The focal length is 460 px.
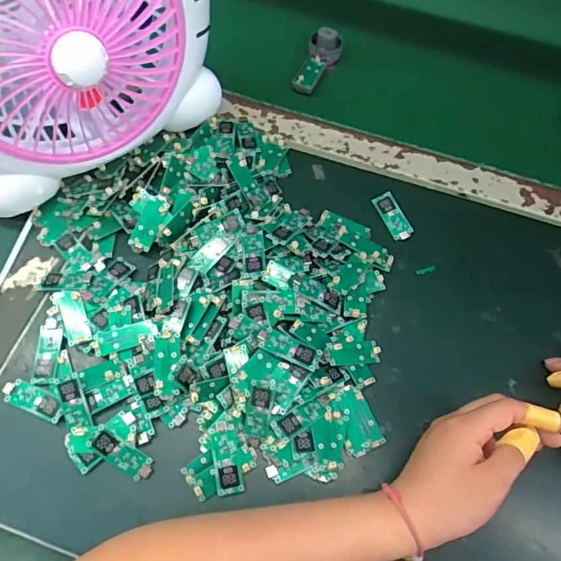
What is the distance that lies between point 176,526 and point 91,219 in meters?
0.274

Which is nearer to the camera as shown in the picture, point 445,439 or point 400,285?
point 445,439

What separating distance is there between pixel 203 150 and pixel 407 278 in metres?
0.235

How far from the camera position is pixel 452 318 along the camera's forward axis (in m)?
0.407

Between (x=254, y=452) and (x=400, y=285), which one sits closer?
(x=254, y=452)

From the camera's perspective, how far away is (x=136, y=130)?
0.424m

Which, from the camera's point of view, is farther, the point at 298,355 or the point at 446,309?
the point at 446,309

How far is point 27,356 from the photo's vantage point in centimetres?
37.8

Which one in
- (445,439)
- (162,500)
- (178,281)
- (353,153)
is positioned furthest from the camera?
(353,153)

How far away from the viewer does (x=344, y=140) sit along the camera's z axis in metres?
0.489

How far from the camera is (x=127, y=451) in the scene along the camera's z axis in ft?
1.131

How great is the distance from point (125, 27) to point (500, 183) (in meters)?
0.378

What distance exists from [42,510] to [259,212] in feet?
0.952

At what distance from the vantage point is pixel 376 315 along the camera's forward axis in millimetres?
406

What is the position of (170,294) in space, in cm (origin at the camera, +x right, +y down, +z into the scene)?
(-9.2, 1.1, 38.4)

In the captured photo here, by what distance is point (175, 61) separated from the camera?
1.310 ft

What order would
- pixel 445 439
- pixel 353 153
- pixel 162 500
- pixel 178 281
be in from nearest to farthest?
pixel 445 439
pixel 162 500
pixel 178 281
pixel 353 153

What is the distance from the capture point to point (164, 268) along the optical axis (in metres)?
0.402

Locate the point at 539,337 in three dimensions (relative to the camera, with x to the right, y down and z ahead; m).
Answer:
(0.224, 0.049, 0.400)

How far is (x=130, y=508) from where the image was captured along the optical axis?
1.108ft

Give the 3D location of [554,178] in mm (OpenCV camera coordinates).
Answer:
(313, -116, 527)

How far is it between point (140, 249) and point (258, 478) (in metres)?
0.216

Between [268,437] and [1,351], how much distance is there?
0.752 feet
